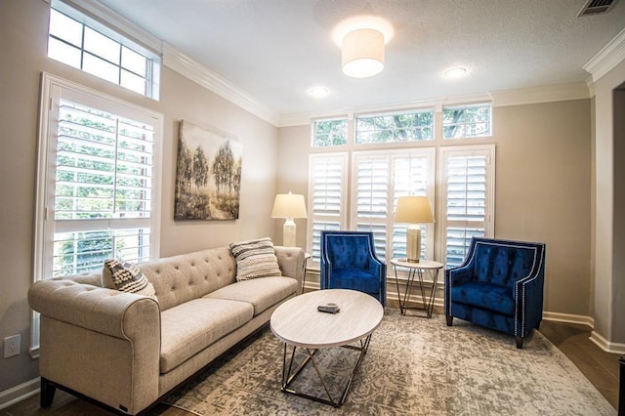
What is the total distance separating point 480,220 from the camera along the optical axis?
3.79 meters

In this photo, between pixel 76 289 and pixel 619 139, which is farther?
pixel 619 139

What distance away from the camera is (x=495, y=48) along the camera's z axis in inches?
107

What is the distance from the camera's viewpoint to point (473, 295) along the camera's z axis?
305 cm

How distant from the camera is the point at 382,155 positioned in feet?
14.0

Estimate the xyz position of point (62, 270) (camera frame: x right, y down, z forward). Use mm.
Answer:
(-1739, 439, 2076)

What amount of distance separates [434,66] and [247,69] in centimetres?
199

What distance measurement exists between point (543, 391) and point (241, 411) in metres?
2.06

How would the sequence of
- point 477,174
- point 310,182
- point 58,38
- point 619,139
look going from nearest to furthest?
point 58,38
point 619,139
point 477,174
point 310,182

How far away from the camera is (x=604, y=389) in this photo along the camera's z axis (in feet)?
6.98

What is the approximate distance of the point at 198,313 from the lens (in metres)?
2.20

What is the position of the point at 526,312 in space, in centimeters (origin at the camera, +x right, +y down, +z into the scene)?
(196, 95, 272)

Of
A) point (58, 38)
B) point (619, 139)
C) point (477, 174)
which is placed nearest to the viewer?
point (58, 38)

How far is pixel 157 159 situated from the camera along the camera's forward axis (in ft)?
9.05

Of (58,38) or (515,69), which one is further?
(515,69)

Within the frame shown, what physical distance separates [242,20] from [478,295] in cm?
334

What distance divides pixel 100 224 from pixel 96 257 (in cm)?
25

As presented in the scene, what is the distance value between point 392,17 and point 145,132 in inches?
89.0

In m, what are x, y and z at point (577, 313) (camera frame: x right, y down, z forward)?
(3.06, 1.22, 3.44)

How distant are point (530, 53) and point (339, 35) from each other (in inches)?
72.0

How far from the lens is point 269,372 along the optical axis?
7.39ft

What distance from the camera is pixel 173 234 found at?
2.97 metres
